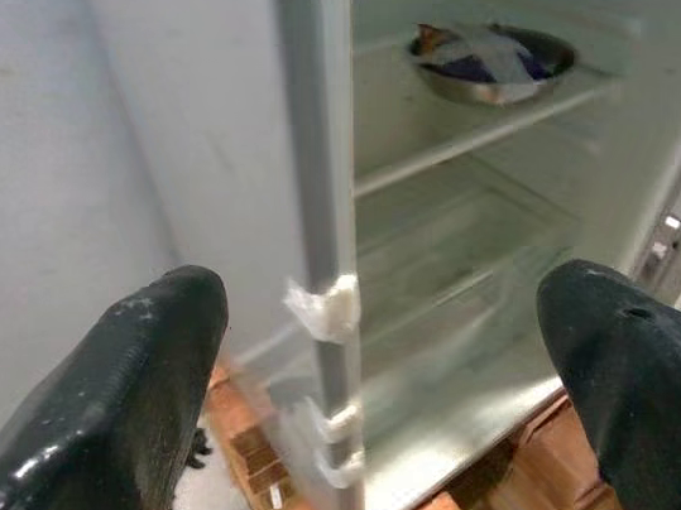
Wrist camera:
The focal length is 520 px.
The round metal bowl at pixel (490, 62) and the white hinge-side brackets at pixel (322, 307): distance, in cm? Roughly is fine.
Looks like 30 centimetres.
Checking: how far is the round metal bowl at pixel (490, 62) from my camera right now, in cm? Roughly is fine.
I'd say 46 centimetres.
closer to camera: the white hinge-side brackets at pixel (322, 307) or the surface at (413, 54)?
The white hinge-side brackets at pixel (322, 307) sits closer.
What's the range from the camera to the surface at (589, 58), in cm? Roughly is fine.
The camera is 52 centimetres from the surface at (589, 58).
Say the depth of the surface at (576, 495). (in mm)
The depth is 664 millimetres.
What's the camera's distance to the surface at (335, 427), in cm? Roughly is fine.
It's roughly 38 centimetres from the lens.
